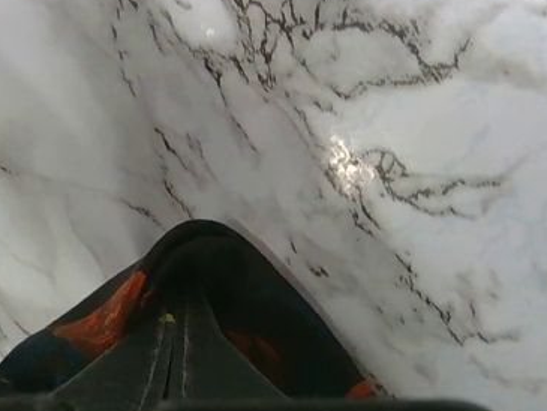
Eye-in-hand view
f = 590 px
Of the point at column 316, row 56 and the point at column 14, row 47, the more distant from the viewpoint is the point at column 14, row 47.
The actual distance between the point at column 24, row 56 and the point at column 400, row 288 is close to 12.0 cm.
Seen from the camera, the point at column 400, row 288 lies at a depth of 13.3 cm.
